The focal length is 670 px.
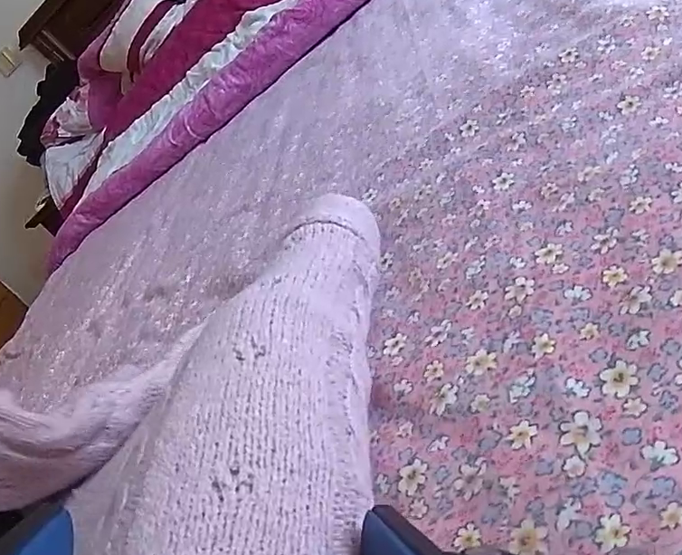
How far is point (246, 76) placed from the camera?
112.9 cm

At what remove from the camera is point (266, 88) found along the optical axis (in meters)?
1.127

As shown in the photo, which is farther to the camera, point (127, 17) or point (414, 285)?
point (127, 17)

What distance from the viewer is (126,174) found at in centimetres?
127.0

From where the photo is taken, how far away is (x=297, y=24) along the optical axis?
42.26 inches

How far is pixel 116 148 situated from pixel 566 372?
5.293 feet

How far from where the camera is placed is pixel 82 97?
1.908m

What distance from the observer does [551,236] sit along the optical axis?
0.244 meters

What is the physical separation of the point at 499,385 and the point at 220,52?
4.635 ft

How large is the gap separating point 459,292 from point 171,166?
1061 millimetres

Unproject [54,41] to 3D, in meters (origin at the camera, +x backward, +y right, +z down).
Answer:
(-2.045, -0.923, -0.825)

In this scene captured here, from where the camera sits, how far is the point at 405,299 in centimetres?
28.3

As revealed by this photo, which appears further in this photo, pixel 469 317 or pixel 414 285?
pixel 414 285

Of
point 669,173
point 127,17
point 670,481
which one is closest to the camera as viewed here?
point 670,481

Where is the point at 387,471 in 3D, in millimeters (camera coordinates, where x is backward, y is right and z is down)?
(-213, 16, 62)

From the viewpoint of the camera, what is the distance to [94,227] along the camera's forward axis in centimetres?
132.4

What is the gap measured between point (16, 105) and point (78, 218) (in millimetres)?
1197

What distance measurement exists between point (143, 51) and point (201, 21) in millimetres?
221

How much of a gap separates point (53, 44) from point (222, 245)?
187.7cm

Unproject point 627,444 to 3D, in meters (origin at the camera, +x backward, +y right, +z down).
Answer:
(-0.157, 0.074, 0.039)

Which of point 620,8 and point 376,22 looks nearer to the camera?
point 620,8

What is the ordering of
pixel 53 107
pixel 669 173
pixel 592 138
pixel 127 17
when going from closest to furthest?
pixel 669 173
pixel 592 138
pixel 127 17
pixel 53 107

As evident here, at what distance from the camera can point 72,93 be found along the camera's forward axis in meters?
1.937
